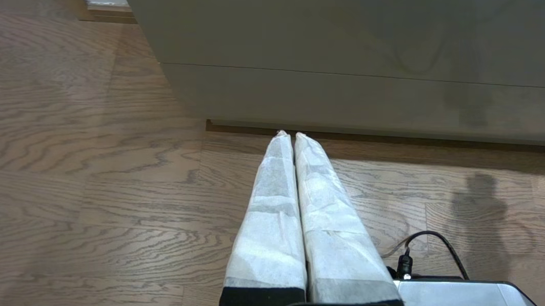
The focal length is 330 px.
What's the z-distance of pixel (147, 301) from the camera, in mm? 823mm.
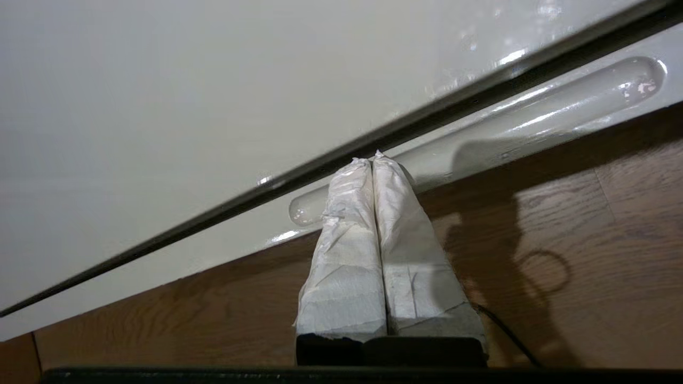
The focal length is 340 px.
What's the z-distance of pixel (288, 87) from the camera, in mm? 205mm.
